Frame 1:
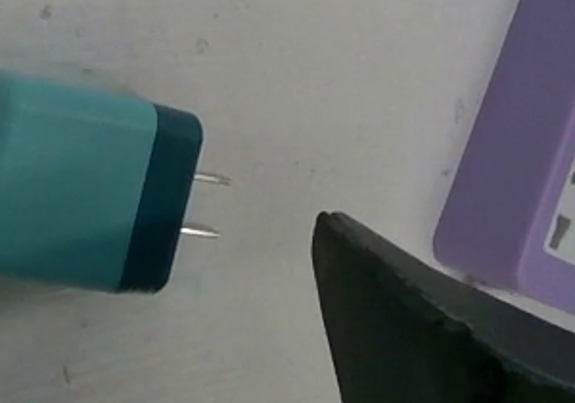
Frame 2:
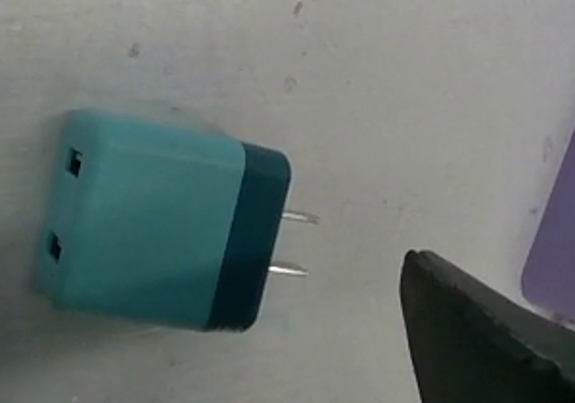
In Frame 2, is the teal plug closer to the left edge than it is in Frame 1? no
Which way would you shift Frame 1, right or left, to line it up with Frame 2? right
